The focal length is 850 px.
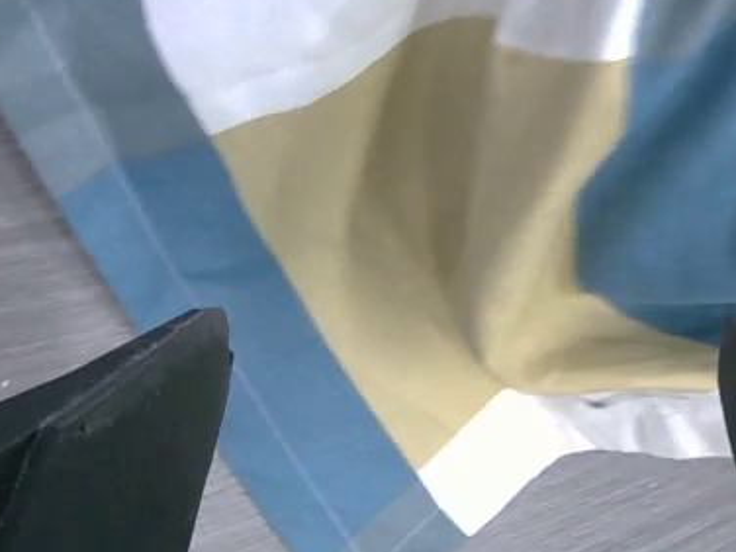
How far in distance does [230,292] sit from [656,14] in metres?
0.194

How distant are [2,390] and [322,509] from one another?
12.5 centimetres

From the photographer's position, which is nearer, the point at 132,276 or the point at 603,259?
the point at 603,259

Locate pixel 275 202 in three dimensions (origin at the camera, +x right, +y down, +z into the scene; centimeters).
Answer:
(-3.4, -2.8, 32.6)

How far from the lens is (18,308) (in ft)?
1.026

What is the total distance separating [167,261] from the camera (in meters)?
0.317

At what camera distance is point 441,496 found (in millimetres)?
365

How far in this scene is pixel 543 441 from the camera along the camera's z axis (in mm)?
382

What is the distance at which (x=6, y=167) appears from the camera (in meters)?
0.312

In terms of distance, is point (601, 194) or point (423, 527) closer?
point (601, 194)

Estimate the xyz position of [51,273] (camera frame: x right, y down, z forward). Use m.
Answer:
(-0.110, -0.002, 0.316)

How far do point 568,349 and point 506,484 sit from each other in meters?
0.123

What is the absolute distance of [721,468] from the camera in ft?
1.371

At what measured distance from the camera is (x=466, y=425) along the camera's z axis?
369 mm

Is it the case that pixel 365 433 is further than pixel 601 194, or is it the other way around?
pixel 365 433

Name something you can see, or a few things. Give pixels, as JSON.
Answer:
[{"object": "pillowcase", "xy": [400, 184]}]

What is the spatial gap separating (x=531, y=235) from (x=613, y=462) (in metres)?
0.195

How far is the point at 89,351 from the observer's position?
32.0 centimetres
